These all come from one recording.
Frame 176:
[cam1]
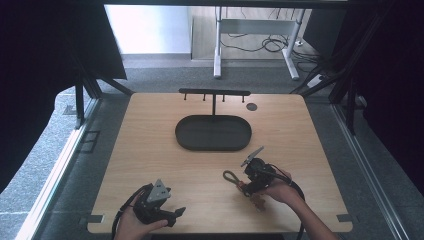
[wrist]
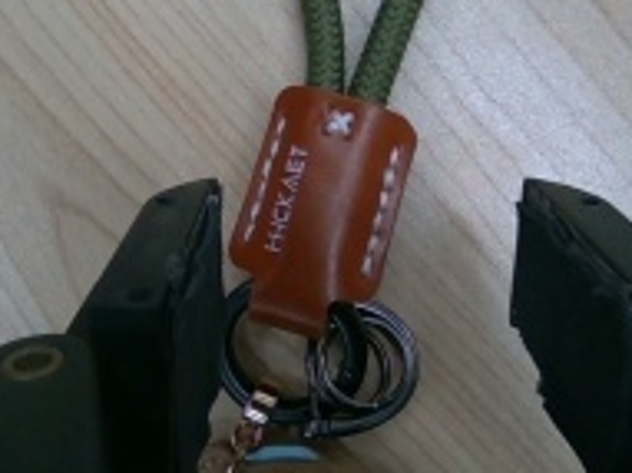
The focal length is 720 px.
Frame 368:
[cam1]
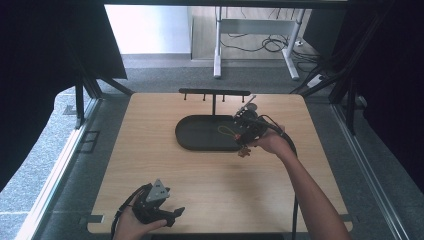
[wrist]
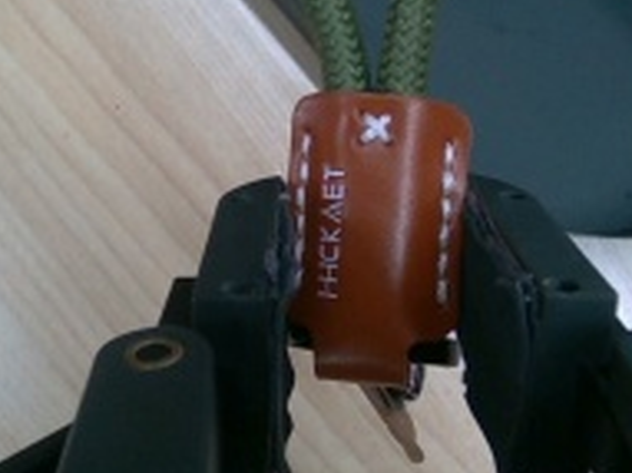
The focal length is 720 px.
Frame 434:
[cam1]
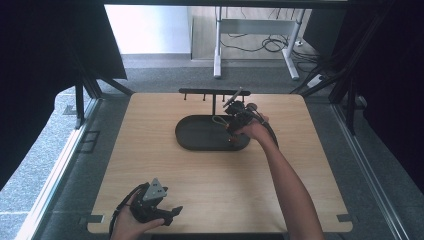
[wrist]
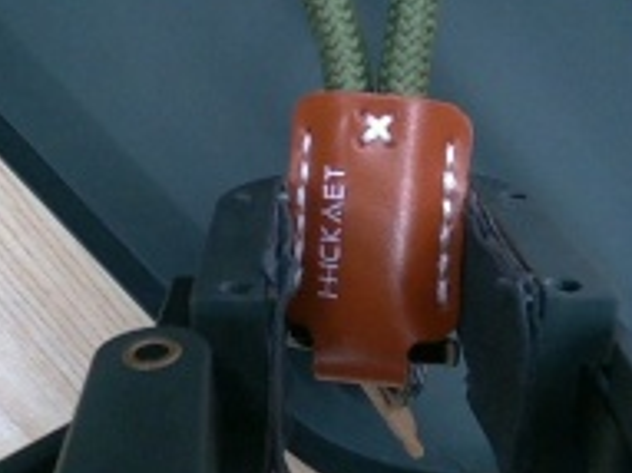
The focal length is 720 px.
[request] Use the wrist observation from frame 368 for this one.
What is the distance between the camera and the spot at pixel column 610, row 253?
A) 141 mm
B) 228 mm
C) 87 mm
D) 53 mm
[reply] B
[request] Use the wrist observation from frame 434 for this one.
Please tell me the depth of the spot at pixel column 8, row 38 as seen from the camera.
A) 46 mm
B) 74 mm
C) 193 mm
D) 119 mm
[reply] C
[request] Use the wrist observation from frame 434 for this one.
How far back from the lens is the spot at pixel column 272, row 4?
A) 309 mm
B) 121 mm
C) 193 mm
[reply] C
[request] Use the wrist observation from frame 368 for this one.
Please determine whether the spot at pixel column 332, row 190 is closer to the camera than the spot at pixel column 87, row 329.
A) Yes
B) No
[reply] A
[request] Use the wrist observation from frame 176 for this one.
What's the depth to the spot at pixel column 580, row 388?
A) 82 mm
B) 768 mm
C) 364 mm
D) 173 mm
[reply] A
